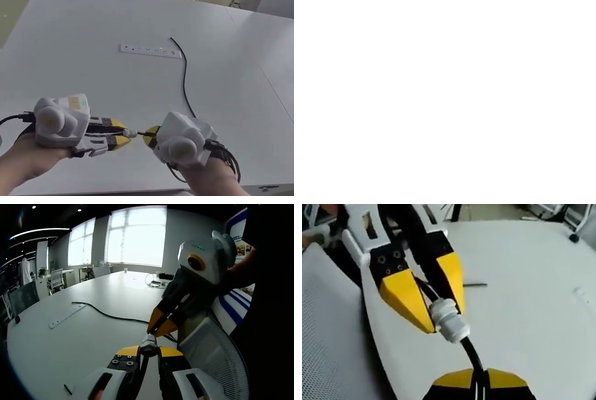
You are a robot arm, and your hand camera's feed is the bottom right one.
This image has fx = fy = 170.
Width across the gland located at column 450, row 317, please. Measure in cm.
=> around 1.9 cm
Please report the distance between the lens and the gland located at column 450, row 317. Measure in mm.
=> around 113 mm
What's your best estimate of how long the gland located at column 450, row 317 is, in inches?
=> around 1.3 in
